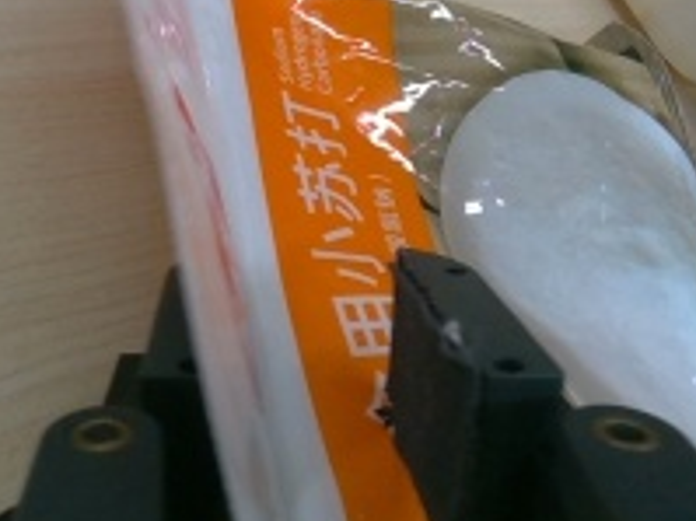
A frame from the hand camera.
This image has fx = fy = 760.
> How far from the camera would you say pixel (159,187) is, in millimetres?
approximately 136 millimetres
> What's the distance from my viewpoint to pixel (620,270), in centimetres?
approximately 16.5 centimetres
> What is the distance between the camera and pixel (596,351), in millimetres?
approximately 145 millimetres
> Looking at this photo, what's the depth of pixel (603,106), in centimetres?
approximately 18.3 centimetres
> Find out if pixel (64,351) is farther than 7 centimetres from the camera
yes
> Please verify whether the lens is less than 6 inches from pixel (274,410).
yes
